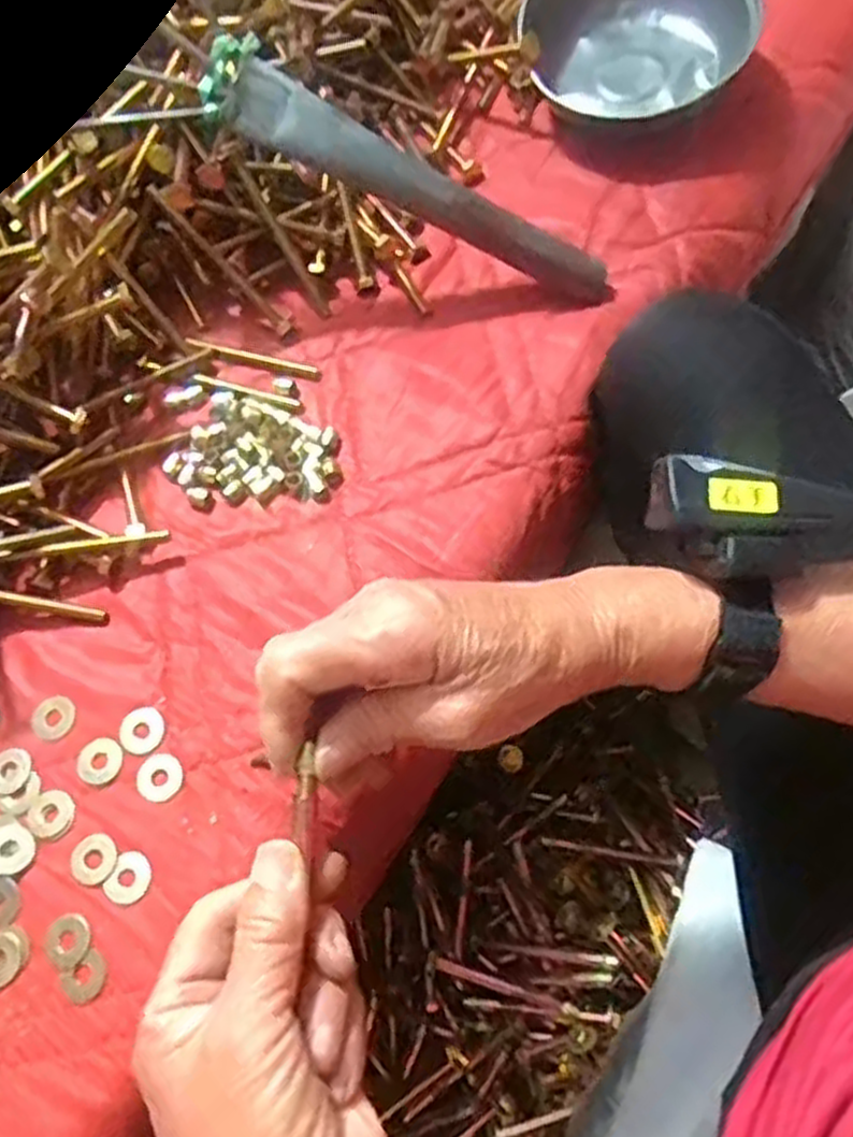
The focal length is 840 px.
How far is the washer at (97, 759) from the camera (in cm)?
40.7
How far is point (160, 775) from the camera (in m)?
0.397
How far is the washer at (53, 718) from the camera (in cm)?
42.0
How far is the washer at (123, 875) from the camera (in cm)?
38.1
